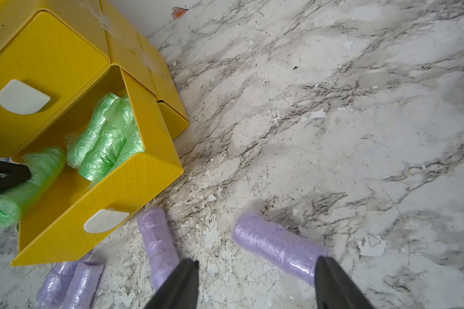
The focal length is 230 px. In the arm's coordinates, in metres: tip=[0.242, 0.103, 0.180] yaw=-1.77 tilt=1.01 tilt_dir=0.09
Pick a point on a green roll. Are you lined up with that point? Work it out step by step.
Green roll: pixel (22, 186)
Spot straight below the gripper: (322, 272)
Gap right in the image ≈ -0.280 m
Gap up in the image ≈ 0.074 m
Image right, in the arm's axes = (cos(yaw), sin(yaw)) = (cos(-1.77), sin(-1.77)) = (-0.198, -0.980)
Image up, in the arm's axes = (-sin(yaw), cos(yaw)) = (0.980, -0.198)
Move = gap right * image right + gap up * image up = -0.280 * (-0.198, -0.980) + 0.074 * (0.980, -0.198) = (0.128, 0.260) m
Goal = tip + move = (0.242, 0.103) + (0.128, 0.260) = (0.370, 0.363) m
Distance to move = sqrt(0.128^2 + 0.260^2) = 0.290 m
Lined up (within 0.02 m)? 0.290 >= 0.02, so no
